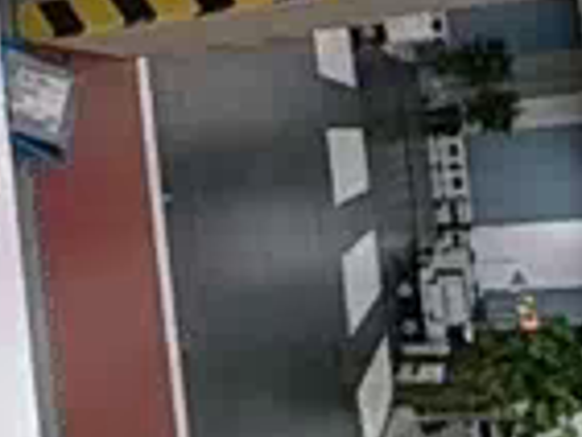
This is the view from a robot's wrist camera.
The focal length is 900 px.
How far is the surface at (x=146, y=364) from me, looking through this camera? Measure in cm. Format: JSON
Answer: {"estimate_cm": 295}
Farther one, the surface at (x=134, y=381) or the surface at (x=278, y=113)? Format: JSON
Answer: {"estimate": "surface at (x=278, y=113)"}
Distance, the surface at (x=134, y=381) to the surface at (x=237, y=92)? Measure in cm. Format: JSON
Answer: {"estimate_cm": 188}
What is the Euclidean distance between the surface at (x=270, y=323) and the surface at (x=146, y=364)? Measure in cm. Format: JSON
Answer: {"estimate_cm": 164}
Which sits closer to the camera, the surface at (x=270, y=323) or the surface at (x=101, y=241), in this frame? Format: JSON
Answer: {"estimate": "surface at (x=101, y=241)"}
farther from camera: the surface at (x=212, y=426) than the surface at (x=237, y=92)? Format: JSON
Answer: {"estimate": false}
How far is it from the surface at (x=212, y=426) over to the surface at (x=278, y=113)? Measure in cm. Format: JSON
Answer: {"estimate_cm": 222}
